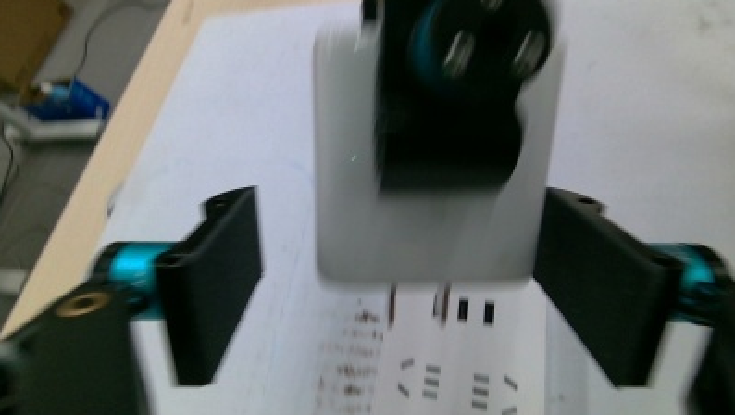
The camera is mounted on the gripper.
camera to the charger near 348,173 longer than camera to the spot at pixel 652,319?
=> Yep
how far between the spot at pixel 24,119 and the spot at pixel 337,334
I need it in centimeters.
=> ~204.2 centimeters
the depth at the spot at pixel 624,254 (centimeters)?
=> ~7.6 centimeters
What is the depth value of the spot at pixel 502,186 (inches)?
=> ~3.8 inches
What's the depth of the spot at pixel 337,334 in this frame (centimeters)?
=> ~27.0 centimeters
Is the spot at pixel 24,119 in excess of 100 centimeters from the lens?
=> Yep
